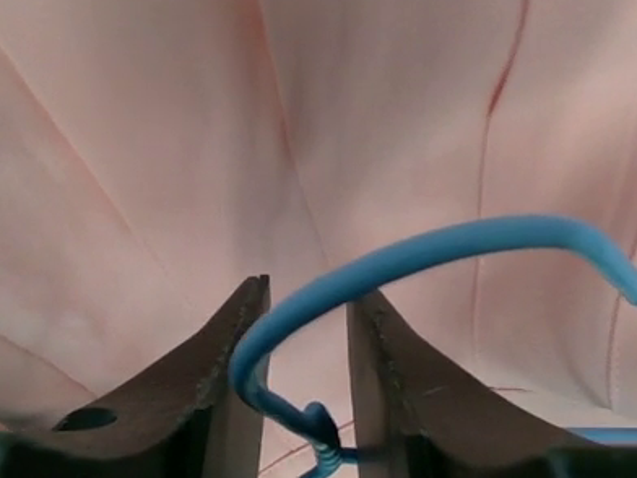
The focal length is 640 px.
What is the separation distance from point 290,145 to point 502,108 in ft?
0.196

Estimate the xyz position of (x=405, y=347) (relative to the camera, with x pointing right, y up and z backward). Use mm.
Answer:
(14, -17, -99)

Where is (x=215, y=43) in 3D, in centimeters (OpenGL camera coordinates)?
(-2.8, 5.3, -15.9)

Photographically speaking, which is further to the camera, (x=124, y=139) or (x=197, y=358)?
(x=124, y=139)

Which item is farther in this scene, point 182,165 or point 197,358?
point 182,165

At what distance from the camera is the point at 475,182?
17.2 cm

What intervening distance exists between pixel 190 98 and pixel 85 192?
47 mm

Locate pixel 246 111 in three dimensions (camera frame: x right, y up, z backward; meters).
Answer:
(-0.021, 0.037, -0.168)

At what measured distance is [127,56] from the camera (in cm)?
16.0

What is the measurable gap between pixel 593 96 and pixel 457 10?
0.046m

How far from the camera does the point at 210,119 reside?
0.555ft

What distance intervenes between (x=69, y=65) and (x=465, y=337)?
153 millimetres

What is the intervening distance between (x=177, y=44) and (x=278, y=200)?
5.2cm

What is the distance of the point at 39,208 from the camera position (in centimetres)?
18.2

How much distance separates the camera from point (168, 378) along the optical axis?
0.090 m

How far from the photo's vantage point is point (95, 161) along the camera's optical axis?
176 millimetres

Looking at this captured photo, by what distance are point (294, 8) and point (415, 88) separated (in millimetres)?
37

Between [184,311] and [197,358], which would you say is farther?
[184,311]

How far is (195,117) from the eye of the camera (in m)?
0.169

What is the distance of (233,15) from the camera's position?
155 mm

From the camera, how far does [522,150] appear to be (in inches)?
6.55
